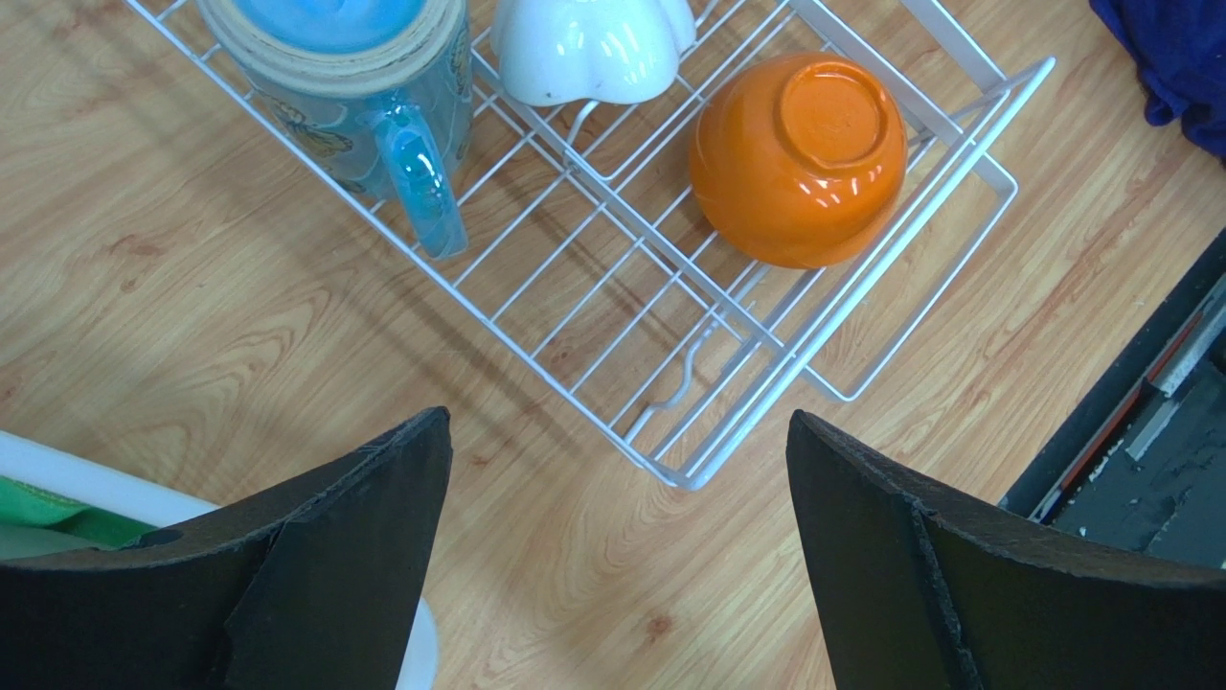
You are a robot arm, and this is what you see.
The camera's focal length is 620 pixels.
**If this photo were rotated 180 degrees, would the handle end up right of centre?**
Yes

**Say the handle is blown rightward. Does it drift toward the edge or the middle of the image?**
The middle

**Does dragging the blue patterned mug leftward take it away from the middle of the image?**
Yes

